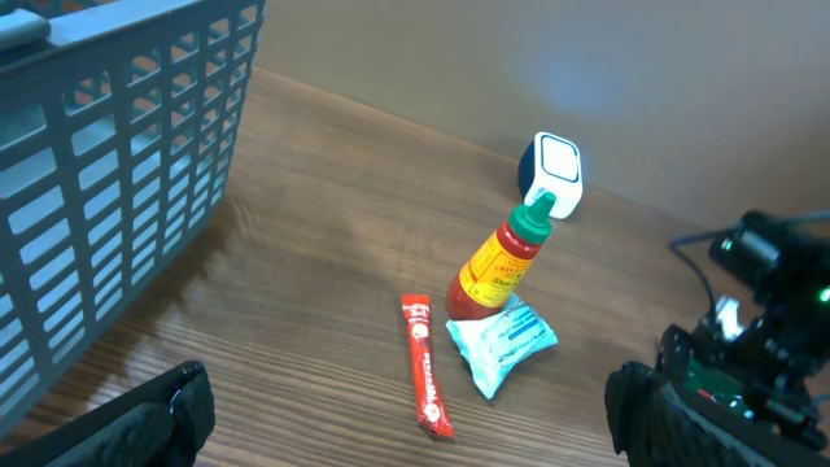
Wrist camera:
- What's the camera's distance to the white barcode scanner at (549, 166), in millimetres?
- 683 millimetres
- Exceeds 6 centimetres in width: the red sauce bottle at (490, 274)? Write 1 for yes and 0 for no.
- 0
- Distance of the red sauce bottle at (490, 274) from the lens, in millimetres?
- 431 millimetres
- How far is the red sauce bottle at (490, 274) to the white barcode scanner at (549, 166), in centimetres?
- 32.6 centimetres
